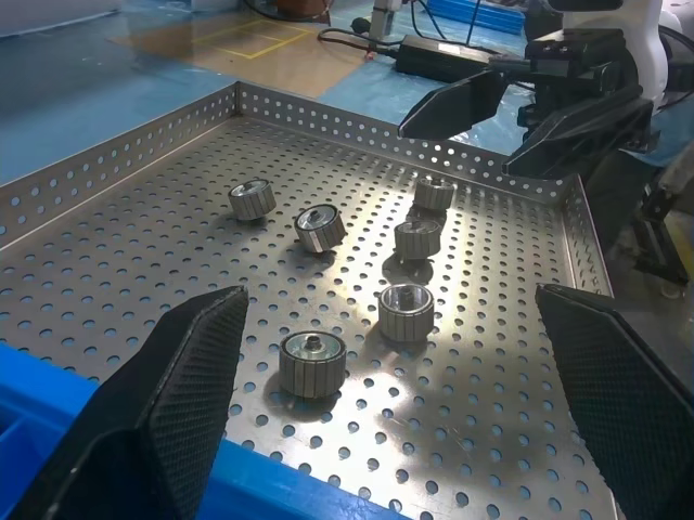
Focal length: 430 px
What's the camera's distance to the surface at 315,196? Its depth is about 15.8in.
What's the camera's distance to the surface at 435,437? Its depth is about 8.7in.
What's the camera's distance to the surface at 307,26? Its depth is about 39.7in.
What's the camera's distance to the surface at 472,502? Its depth is about 7.8in.
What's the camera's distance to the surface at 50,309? Its depth is about 9.8in.
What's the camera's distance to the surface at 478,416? Its depth is about 9.3in.
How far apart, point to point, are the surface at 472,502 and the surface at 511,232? My estimate is 10.3in.
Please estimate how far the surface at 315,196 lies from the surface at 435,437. Roughly 9.8in in a straight line.
